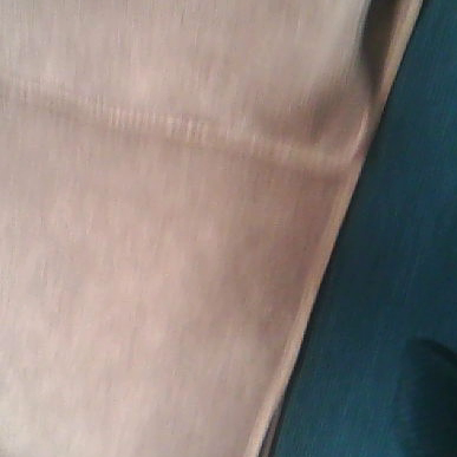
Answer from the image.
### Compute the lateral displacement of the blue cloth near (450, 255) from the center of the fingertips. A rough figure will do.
For the blue cloth near (450, 255): 7 centimeters right.

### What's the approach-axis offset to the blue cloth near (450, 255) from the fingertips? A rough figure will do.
About 5 centimeters.

